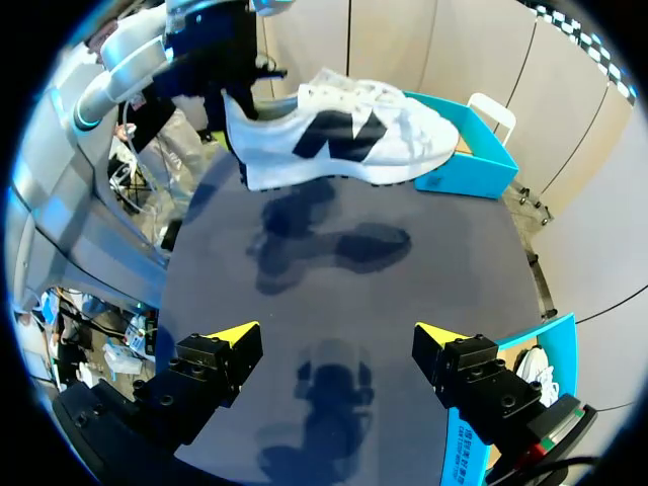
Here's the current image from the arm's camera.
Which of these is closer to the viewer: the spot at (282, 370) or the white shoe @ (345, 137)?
The white shoe @ (345, 137).
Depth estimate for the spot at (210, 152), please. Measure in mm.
1796 millimetres.
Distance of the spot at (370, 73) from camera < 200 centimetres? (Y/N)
Y.
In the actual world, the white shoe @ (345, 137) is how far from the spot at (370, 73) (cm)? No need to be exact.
169 centimetres.
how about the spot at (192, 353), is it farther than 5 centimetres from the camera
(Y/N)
Y.
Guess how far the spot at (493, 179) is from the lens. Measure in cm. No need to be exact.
46 centimetres.
